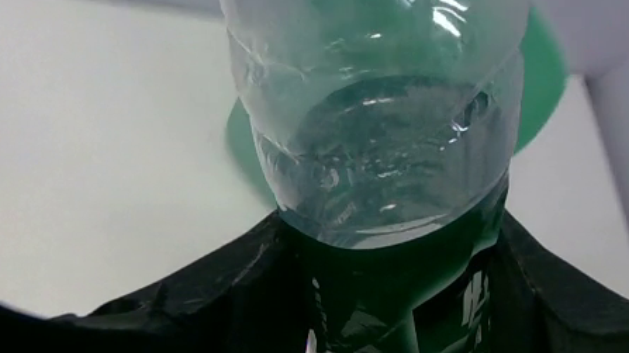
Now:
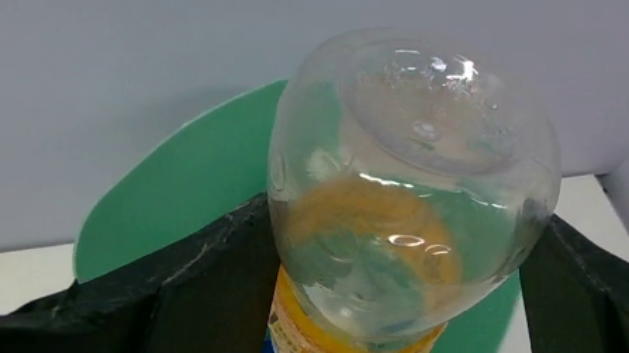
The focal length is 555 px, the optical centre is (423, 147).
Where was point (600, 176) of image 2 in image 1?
[588, 80]
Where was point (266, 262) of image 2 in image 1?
on the gripper
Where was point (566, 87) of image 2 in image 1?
out of view
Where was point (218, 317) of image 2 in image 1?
on the gripper
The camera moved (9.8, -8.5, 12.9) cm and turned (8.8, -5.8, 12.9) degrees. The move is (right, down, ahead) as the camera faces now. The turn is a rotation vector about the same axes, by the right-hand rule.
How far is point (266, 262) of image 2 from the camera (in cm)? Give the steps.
Match in image 1: it moves with the camera, so can't triangulate
Estimated depth ~ 13.2 cm
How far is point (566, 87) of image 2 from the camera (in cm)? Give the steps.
Match in image 1: out of view, so can't triangulate
Estimated depth ~ 55.1 cm
